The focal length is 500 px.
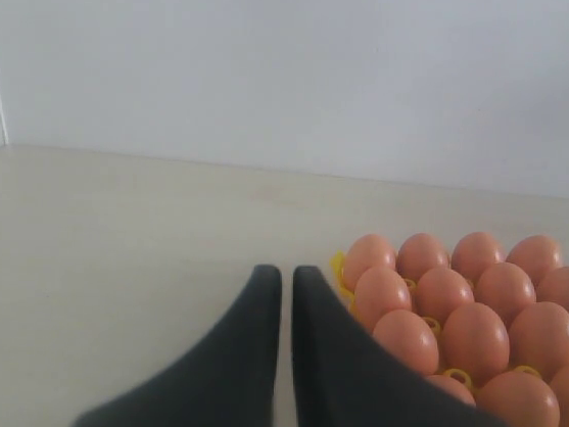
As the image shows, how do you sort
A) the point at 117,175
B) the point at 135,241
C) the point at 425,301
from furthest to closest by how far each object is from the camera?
the point at 117,175 > the point at 135,241 > the point at 425,301

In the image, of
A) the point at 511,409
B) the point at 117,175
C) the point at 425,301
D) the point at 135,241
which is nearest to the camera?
the point at 511,409

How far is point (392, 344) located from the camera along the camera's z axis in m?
0.33

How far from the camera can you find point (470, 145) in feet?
2.26

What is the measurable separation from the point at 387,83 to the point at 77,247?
1.371 feet

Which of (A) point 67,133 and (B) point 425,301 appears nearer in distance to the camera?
(B) point 425,301

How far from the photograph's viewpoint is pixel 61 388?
13.80 inches

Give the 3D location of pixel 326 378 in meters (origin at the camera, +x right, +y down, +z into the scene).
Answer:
(0.006, 0.023, 0.073)

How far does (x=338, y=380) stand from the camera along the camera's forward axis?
6.9cm

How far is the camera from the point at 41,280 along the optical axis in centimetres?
45.3

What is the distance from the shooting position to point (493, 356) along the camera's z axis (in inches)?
12.92

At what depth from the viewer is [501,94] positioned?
644 millimetres

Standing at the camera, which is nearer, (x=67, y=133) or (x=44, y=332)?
(x=44, y=332)

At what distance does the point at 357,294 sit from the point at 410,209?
11.14 inches

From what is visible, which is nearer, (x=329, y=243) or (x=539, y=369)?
(x=539, y=369)

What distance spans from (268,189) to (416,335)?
1.194 feet

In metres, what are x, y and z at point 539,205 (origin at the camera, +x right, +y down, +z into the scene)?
(0.353, -0.011, 0.695)

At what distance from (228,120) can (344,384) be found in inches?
25.45

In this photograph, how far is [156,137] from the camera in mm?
710

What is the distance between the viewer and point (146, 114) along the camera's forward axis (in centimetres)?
69.2

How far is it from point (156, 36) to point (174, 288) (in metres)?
0.34

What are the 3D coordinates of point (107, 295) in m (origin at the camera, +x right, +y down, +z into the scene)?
(-0.150, 0.070, 0.439)

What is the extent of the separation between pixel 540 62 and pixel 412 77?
15.8 cm
